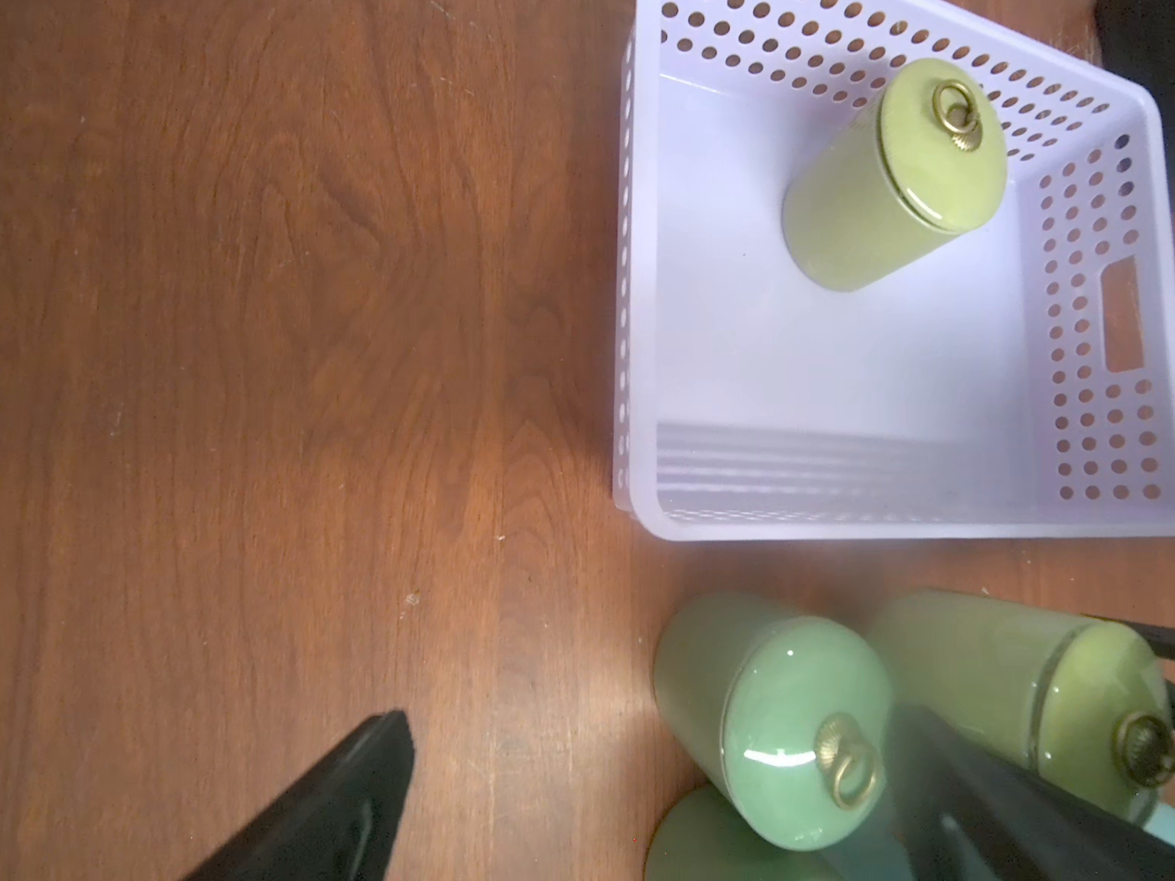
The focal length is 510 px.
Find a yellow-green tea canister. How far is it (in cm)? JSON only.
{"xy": [900, 187], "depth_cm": 24.2}
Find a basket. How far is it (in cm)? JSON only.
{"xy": [956, 401], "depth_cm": 34.8}
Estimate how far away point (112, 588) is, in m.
0.198
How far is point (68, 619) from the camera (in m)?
0.193
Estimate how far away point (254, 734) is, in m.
0.209
